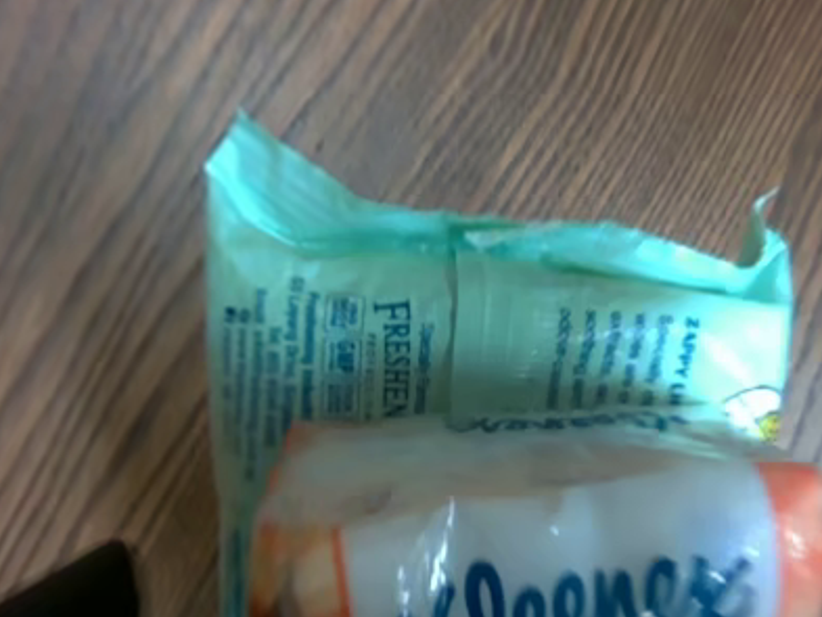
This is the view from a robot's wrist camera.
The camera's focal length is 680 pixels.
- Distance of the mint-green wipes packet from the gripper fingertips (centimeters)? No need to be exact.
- ~4 cm
